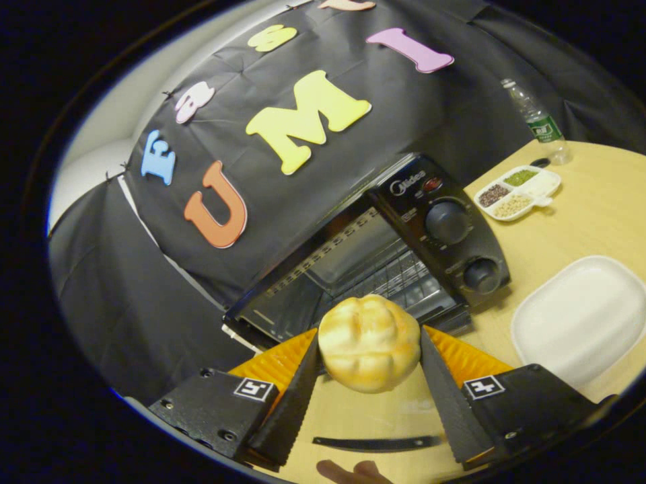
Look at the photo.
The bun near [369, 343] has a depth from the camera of one hundred nine millimetres.
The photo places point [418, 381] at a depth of one hundred ninety-two millimetres.
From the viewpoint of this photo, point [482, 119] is four hundred eighteen millimetres away.
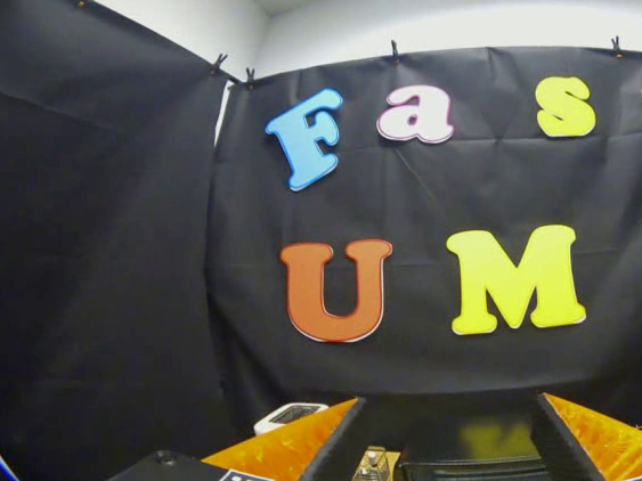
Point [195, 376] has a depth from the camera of nine hundred thirteen millimetres.
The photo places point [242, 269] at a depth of one thousand forty-one millimetres.
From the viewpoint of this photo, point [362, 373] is eight hundred thirty-eight millimetres away.
